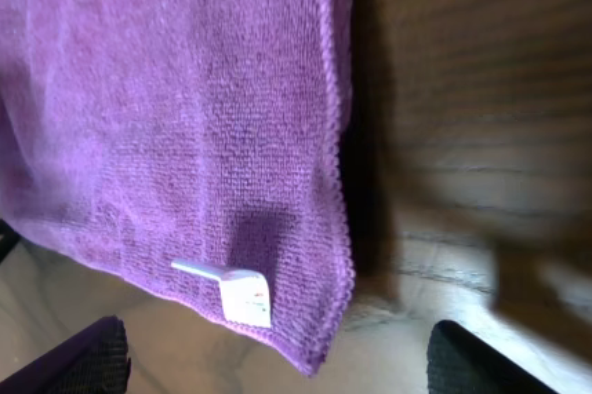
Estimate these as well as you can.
Operator: The purple cloth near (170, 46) — how far ahead of the fingertips along the approach axis?
Robot: Roughly 97 mm.
Operator: teleop check: sideways distance from claw to the purple cloth?
Robot: 38 mm left.
Operator: Up or down relative to the camera picture to get the arm pointing at the purple cloth?
Robot: Up.
